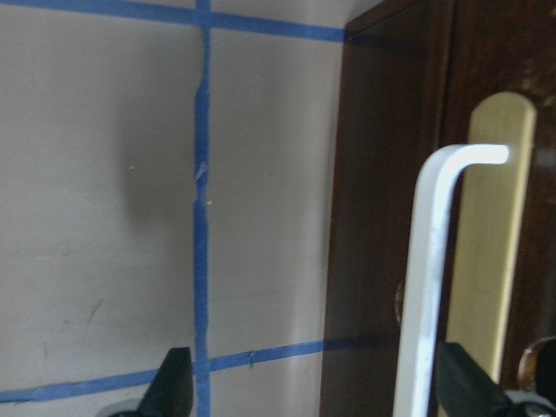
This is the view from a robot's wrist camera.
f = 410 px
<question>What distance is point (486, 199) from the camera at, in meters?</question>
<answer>0.164</answer>
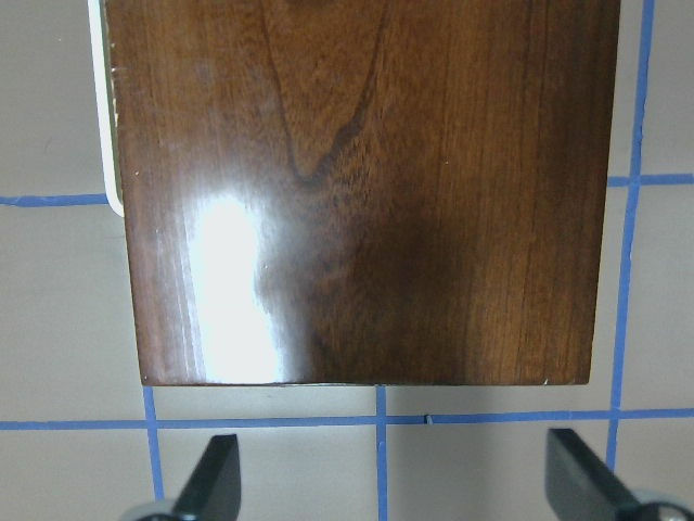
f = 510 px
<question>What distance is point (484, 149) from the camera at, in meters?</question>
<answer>0.271</answer>
